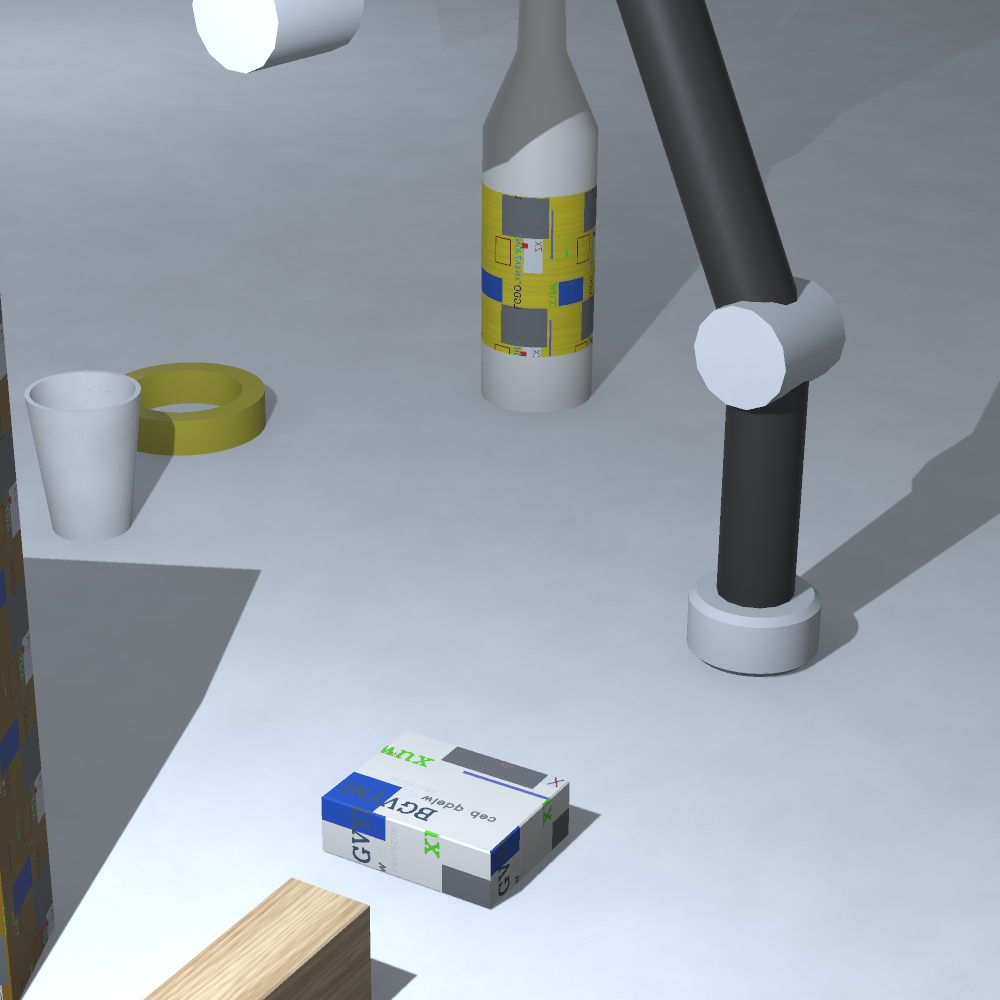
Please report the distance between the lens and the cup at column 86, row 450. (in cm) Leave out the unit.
130.9
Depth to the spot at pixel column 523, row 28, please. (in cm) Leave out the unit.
145.3
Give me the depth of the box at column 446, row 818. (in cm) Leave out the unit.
101.2
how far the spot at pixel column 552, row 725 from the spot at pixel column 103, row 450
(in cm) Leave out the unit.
33.6
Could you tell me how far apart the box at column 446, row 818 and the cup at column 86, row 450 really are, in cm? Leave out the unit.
40.4
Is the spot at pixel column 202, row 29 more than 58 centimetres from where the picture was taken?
yes
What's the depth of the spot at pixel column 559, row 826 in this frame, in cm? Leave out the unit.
104.3
